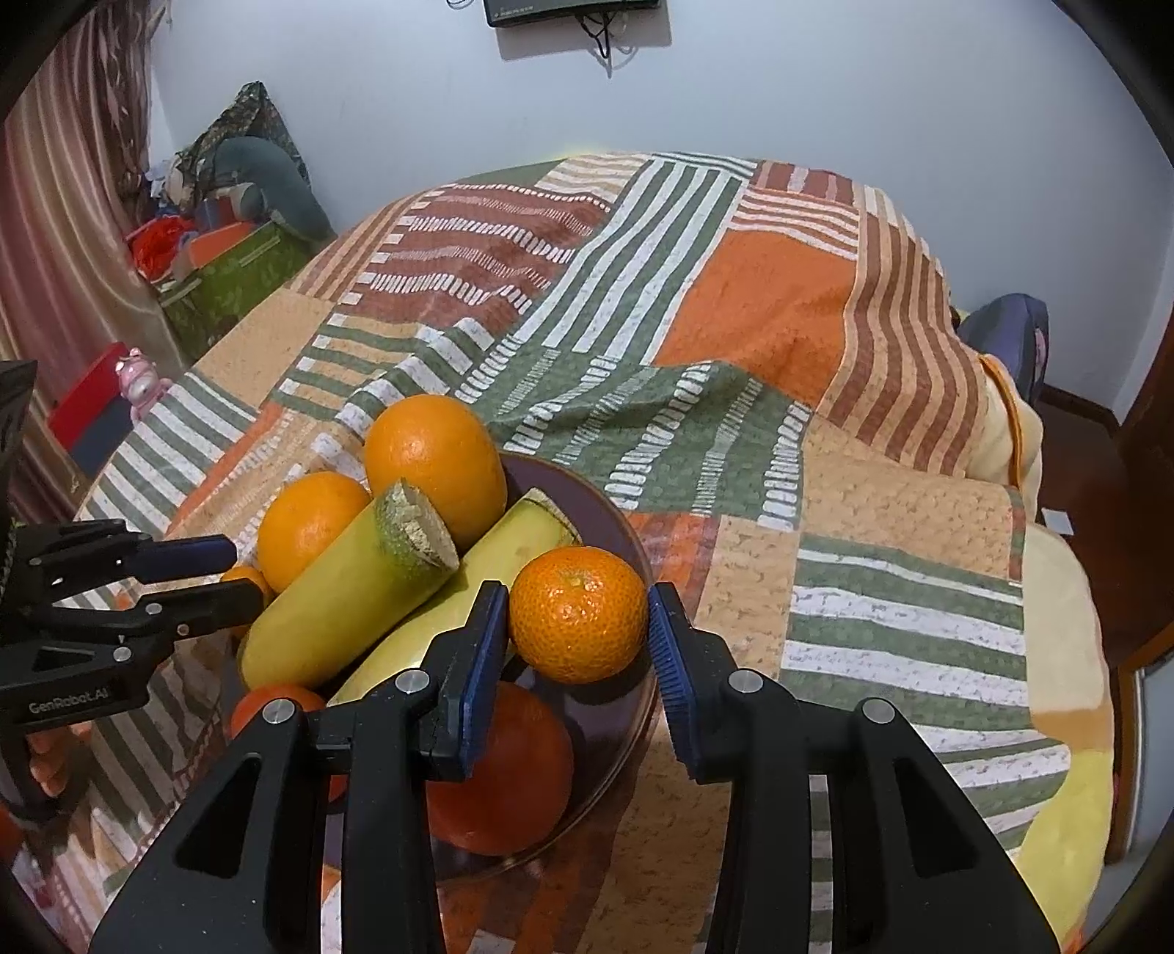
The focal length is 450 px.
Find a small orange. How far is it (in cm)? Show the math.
Pixel: (577, 601)
Edge pixels: (578, 546), (578, 683)
Apparent size = 683 - 546 = 137 px
Real size ~ 3.7 cm
Depth = focal length * real size / apparent size = 450 * 3.7 / 137 = 12.2 cm
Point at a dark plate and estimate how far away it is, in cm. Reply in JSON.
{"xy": [605, 717], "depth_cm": 12.3}
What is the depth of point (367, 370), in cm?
31.2
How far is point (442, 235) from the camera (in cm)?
34.5
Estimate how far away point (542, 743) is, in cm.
9.6
